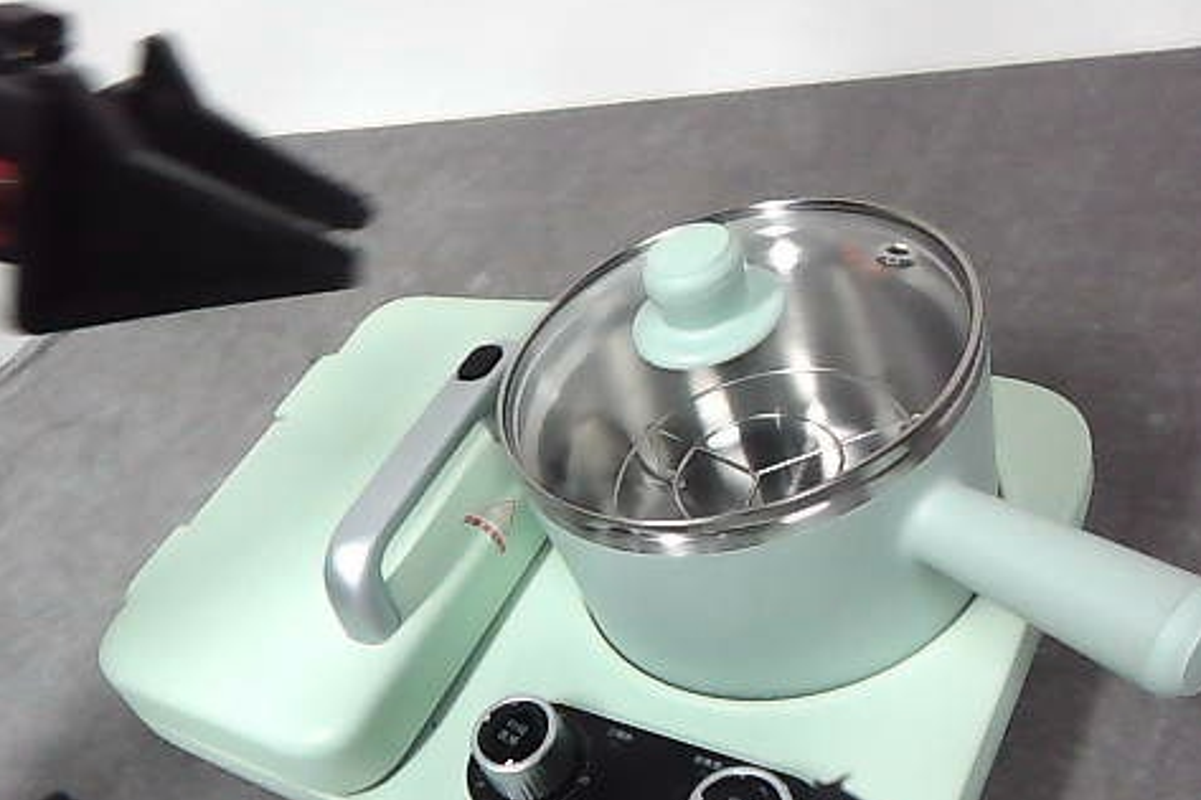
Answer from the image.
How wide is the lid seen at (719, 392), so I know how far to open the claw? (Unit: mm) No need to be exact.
98 millimeters, roughly.
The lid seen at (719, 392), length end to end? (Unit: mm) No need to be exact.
close to 150 millimeters
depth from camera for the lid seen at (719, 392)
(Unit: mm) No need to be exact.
368 millimeters or so.
